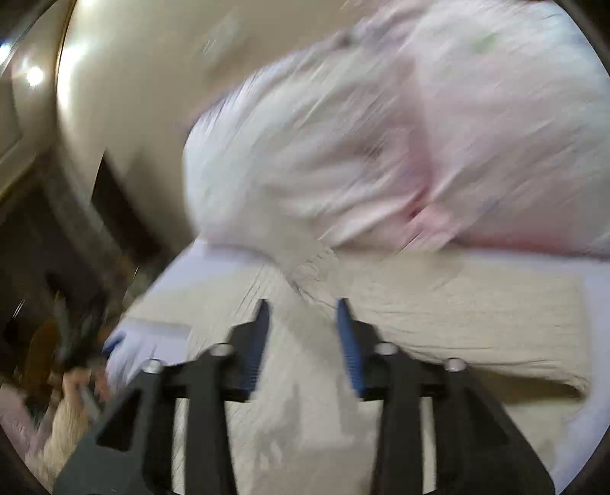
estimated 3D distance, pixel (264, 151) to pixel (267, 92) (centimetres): 10.1
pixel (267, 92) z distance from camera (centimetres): 30.5
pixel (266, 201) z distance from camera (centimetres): 37.5
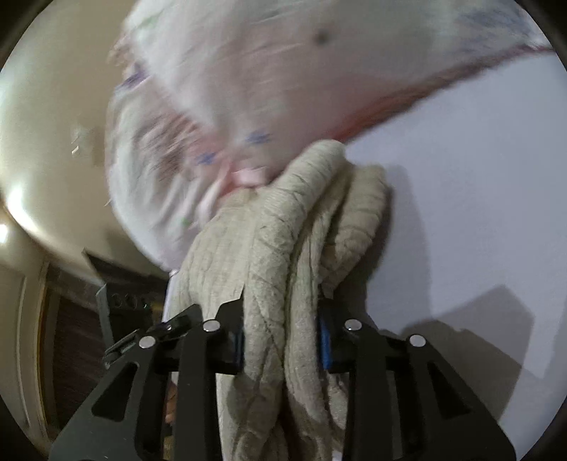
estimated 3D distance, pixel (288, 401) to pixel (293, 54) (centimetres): 21.7
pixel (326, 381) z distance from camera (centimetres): 8.0
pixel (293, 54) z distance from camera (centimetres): 12.5
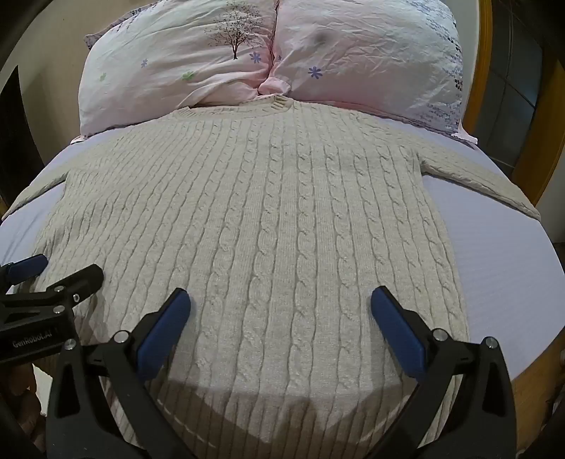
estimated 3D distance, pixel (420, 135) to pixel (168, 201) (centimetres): 41.0
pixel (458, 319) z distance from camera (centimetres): 9.6
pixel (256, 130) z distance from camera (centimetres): 25.4
